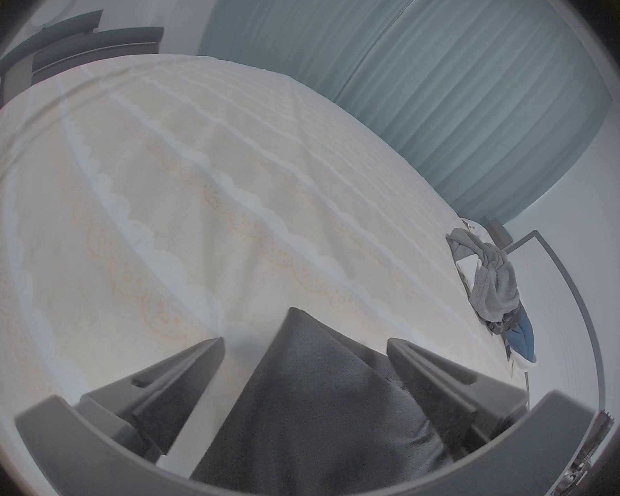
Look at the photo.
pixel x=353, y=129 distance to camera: 0.586 metres
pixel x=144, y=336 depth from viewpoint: 0.057 metres
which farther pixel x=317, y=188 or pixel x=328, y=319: Pixel x=317, y=188
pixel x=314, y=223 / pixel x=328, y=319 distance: 0.082 metres
